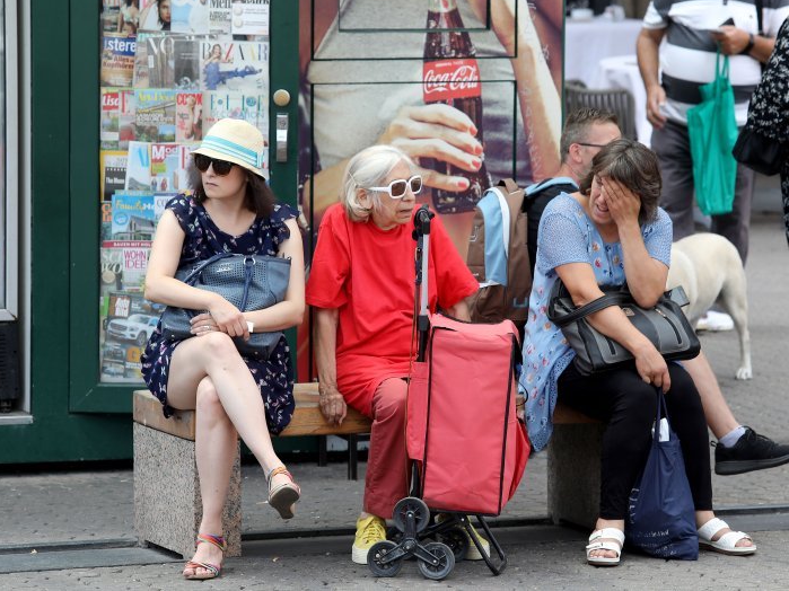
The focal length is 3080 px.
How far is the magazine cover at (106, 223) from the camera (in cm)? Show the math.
Edge pixels: (106, 201), (105, 240)
Actual size ≈ 15.2 cm
Size in pixels = √((106 - 105)² + (240 - 201)²) = 39 px
Depth = focal length · actual size / size in pixels = 3080 · 15.2 / 39 = 1200.4 cm
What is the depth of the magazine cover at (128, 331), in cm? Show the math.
Edge pixels: (141, 289), (138, 382)
Actual size ≈ 36.4 cm
Size in pixels = √((141 - 138)² + (382 - 289)²) = 93 px
Depth = focal length · actual size / size in pixels = 3080 · 36.4 / 93 = 1205.5 cm
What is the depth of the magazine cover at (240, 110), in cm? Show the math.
Edge pixels: (203, 110), (268, 113)
Actual size ≈ 25.3 cm
Size in pixels = √((268 - 203)² + (113 - 110)²) = 65 px
Depth = focal length · actual size / size in pixels = 3080 · 25.3 / 65 = 1198.8 cm
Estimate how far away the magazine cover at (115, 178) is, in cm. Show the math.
Edge pixels: (111, 149), (109, 200)
Actual size ≈ 19.9 cm
Size in pixels = √((111 - 109)² + (200 - 149)²) = 51 px
Depth = focal length · actual size / size in pixels = 3080 · 19.9 / 51 = 1201.8 cm
